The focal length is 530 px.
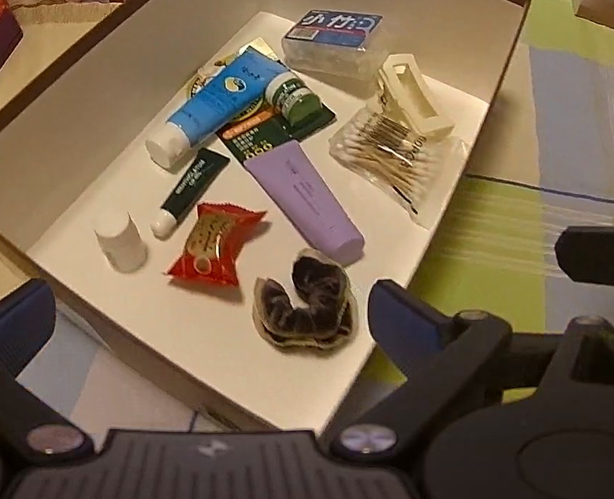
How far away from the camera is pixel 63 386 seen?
0.315 m

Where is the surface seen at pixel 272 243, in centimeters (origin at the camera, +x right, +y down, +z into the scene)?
(-2.4, -0.5, 37.6)

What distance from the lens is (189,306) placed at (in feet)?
1.147

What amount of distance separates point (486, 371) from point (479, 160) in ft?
1.192

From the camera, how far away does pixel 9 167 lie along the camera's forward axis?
29.8cm

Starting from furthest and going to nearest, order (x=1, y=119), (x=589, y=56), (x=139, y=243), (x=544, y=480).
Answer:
(x=589, y=56)
(x=139, y=243)
(x=1, y=119)
(x=544, y=480)

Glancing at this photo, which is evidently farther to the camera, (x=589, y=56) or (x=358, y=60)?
(x=589, y=56)

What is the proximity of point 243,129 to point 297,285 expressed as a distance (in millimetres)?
151

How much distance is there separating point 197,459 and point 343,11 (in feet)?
1.447

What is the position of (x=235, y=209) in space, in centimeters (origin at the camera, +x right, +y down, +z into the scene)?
(-5.0, -2.8, 37.1)

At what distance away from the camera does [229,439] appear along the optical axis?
65 mm

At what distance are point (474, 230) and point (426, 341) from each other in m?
0.294

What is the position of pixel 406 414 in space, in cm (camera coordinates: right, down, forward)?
(1.5, 2.4, 7.3)

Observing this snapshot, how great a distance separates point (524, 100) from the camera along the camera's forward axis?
454 millimetres

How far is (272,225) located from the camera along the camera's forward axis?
38.3 cm

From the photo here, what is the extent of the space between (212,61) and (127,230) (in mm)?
207

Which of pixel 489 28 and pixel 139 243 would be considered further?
pixel 489 28

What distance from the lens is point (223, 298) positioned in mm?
354

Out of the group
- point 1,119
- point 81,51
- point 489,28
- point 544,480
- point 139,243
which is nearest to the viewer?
point 544,480

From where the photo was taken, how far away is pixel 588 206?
40.3 centimetres

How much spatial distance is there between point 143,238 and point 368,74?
0.722 ft

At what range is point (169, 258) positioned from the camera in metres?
0.365

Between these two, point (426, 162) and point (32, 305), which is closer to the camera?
point (32, 305)
